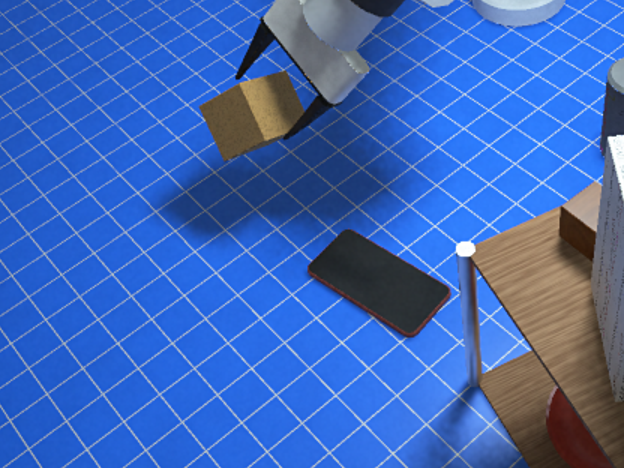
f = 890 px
Q: depth of the box @ [252, 114]
I need it in millimeters. Tell me briefly.
A: 940mm.
Q: How far is pixel [173, 266] from the phone @ [380, 282]? I need it in millimeters. Answer in a sentence.
A: It's about 249mm.
Q: what is distance of the phone @ [380, 282] to the camera
I need it in millimeters. Tell me briefly.
A: About 974mm from the camera.
Q: what depth is pixel [545, 5] at
I need it in millimeters. Tell me briefly.
A: Maybe 1182mm.
Q: Which has more distance from the camera: pixel [549, 227] or pixel [249, 372]? Answer in a sentence.
A: Pixel [249, 372] is farther.
Q: Calculate the distance from pixel [387, 120] to the box @ [252, 114]. I need it in millimeters. Tell me briefly.
A: Close to 256mm.
